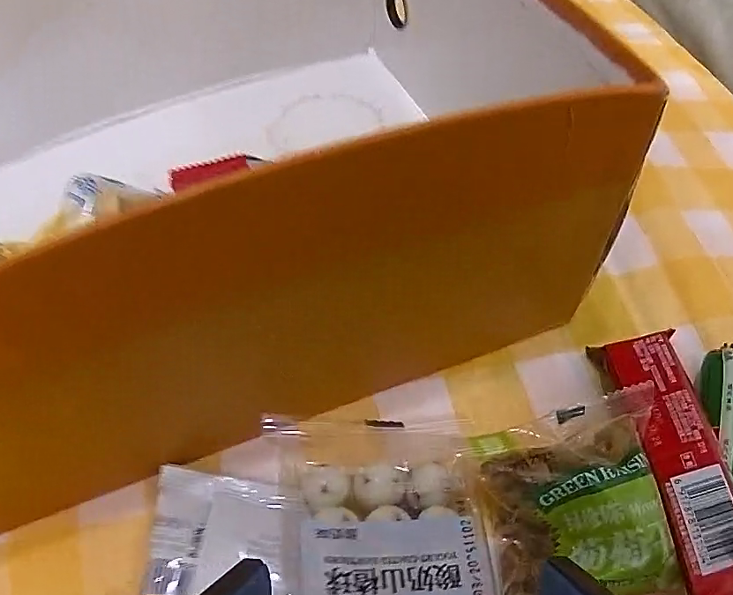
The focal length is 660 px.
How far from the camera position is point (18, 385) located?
152 mm

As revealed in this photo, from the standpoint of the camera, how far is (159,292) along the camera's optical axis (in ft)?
0.495

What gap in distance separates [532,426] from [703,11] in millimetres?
529

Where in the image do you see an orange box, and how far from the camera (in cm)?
(190, 320), 16.4 cm

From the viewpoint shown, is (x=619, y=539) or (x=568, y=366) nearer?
(x=619, y=539)

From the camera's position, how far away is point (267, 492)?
0.679 feet

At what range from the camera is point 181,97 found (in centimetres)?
33.8

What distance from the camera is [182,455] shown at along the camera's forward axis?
21.1 centimetres

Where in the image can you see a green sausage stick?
(730, 399)

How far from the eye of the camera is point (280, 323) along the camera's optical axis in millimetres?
179

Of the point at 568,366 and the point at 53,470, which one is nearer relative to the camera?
the point at 53,470

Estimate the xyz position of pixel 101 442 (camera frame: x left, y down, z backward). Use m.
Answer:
(0.081, 0.041, -0.185)

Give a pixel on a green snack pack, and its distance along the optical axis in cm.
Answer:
[596,523], 17.5 cm

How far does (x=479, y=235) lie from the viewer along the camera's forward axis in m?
0.185

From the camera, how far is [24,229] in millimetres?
286

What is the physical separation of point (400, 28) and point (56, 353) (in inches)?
9.77

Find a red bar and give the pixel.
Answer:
(693, 479)

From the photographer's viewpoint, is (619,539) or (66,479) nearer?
(619,539)

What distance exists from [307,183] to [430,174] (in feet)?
0.104

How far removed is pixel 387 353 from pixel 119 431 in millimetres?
89

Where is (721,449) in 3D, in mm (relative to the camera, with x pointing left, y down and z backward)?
(-116, 46, -189)
